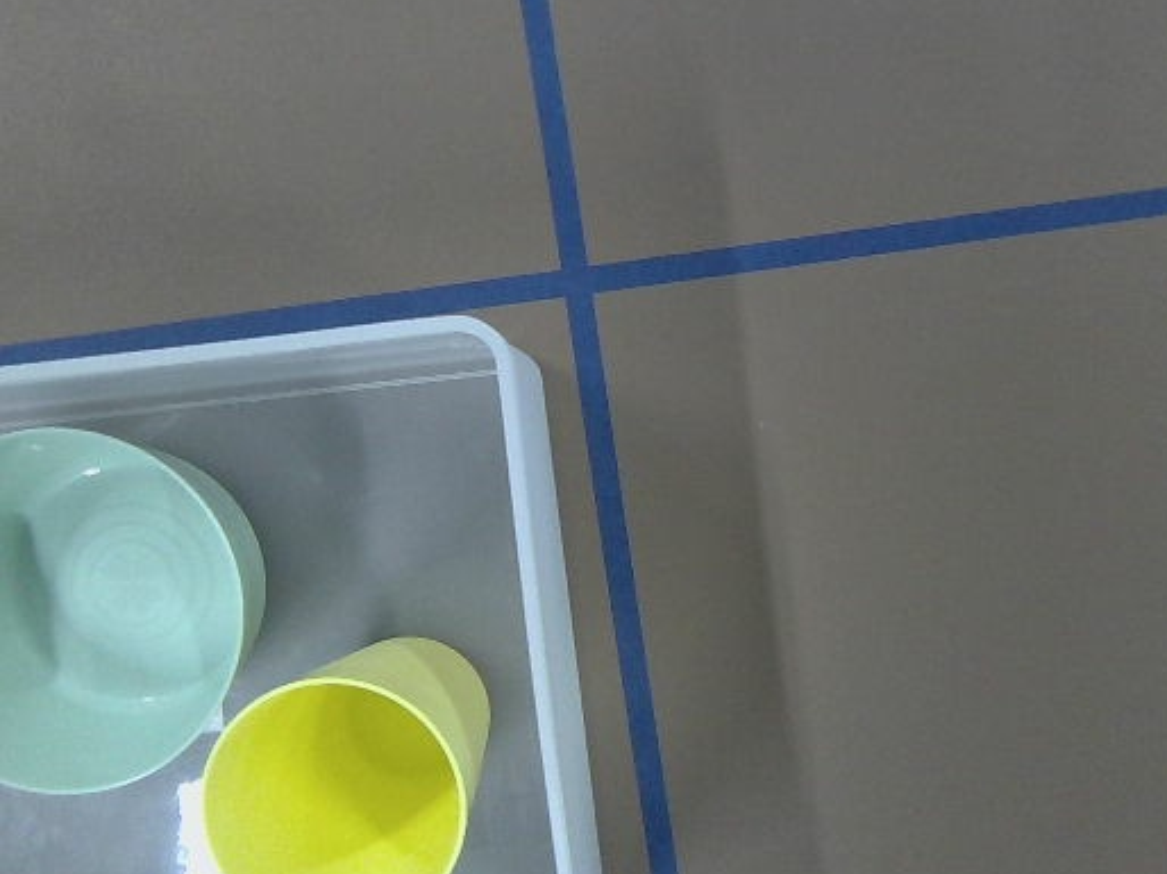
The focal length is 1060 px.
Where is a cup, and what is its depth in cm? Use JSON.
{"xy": [343, 804], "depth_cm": 35.4}
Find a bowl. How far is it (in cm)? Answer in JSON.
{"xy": [112, 609], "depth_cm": 37.8}
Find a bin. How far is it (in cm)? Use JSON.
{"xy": [546, 586], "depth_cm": 30.7}
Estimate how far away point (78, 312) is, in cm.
37.5
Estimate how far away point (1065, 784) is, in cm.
38.4
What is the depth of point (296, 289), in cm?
37.6
